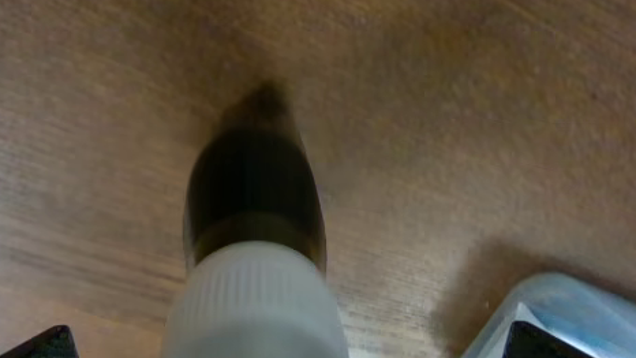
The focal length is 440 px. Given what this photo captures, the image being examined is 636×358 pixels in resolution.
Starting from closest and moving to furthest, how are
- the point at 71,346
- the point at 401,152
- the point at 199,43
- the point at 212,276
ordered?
the point at 212,276 < the point at 71,346 < the point at 199,43 < the point at 401,152

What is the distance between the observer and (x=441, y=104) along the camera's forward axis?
0.557ft

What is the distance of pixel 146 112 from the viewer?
0.158m

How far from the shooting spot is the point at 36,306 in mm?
178

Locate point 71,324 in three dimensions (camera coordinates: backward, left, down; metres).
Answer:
(-0.182, 0.106, 0.062)

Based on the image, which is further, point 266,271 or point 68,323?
point 68,323

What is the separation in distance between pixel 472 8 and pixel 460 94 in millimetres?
30

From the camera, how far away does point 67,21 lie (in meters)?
0.146

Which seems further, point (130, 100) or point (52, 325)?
point (52, 325)

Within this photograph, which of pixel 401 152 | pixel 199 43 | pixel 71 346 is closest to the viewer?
pixel 71 346

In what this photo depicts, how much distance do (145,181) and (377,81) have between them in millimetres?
95

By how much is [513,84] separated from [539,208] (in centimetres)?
5.5

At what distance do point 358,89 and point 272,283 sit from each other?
111mm

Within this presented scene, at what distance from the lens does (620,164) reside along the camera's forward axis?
0.186m

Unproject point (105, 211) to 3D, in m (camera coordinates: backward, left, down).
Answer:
(-0.168, 0.083, 0.012)

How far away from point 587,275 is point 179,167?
0.183 meters

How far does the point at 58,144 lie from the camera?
6.21 inches

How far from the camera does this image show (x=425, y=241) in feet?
0.617

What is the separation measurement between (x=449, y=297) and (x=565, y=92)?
0.315 feet

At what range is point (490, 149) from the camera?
178 millimetres

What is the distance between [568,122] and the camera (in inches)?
7.00

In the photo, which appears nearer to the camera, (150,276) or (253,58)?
(253,58)

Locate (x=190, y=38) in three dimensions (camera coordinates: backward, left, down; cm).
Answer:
(-15.2, 4.4, -4.8)
